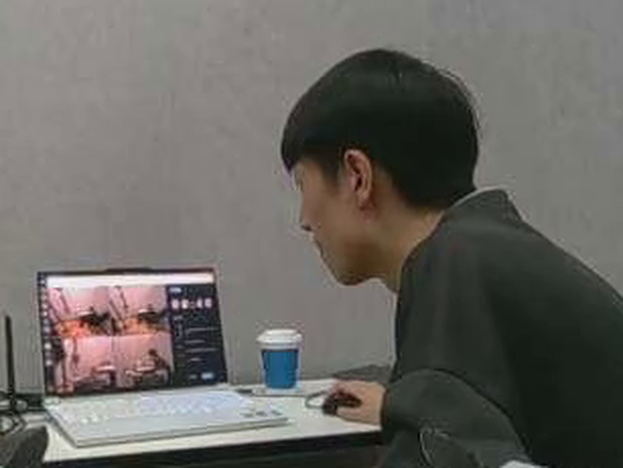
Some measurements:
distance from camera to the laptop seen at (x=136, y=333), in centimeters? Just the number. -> 142.7
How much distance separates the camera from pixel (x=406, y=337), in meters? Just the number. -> 0.705
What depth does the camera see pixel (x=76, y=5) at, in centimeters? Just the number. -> 160.1
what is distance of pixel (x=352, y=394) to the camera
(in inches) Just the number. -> 52.5
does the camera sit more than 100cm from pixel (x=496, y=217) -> No.
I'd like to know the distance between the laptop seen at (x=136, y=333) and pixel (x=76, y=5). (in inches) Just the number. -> 27.5
